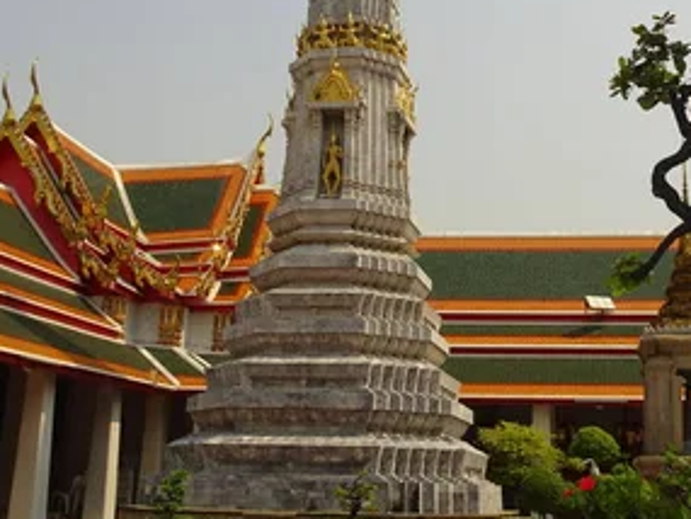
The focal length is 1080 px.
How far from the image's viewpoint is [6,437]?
86.8 ft

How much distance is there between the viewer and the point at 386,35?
21221mm

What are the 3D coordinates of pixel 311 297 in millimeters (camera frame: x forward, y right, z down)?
(19609, -593, 669)

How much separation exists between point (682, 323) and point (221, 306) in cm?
1348

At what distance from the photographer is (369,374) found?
18.6m

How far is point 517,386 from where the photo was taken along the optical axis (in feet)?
93.5

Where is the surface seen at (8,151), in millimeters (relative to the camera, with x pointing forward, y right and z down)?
(26711, -8044, -2604)

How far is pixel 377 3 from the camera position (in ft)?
70.4

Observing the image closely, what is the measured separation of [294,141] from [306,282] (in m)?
3.03

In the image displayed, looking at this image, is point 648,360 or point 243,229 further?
point 243,229

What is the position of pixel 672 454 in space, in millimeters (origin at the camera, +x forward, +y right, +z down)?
(3920, 1200, 717)

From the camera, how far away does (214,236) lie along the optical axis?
94.0 ft

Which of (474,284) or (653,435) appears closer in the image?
(653,435)

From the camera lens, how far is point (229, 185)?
29.9 meters

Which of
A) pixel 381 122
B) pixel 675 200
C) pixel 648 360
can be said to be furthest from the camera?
pixel 381 122

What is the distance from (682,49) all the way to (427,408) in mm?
14871

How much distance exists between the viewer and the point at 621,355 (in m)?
29.3

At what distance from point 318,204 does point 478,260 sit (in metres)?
14.3

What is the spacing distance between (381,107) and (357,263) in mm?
3299

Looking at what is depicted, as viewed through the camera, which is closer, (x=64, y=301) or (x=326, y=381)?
(x=326, y=381)

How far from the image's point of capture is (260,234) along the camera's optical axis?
30849 mm

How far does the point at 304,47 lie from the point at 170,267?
8008 millimetres

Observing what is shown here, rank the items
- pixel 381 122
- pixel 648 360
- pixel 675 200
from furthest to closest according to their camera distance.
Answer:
pixel 381 122 → pixel 648 360 → pixel 675 200
